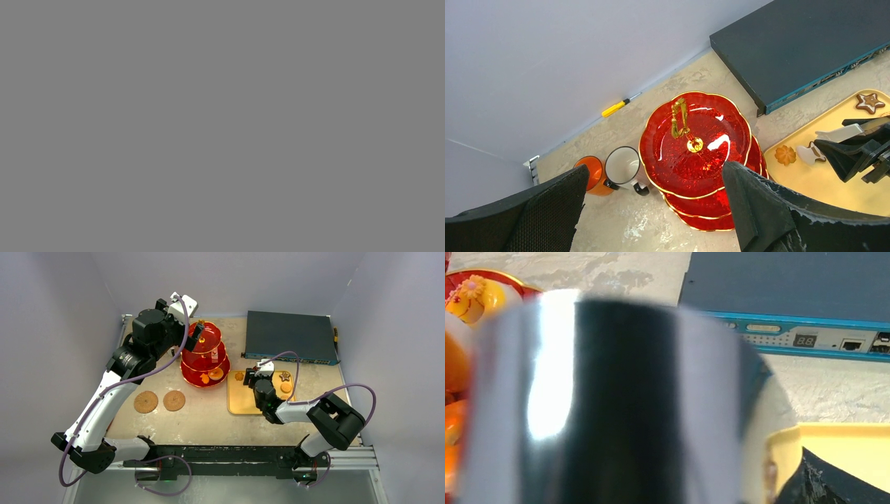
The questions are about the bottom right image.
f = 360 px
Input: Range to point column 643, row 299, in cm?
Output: 34.7 cm
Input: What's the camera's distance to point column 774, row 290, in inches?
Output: 10.7 in
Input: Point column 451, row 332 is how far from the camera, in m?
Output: 0.275 m
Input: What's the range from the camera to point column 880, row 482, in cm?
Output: 21.7 cm
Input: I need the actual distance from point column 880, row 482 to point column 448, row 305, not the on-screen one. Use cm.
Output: 35.9 cm
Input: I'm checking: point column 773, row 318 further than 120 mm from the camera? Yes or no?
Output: yes
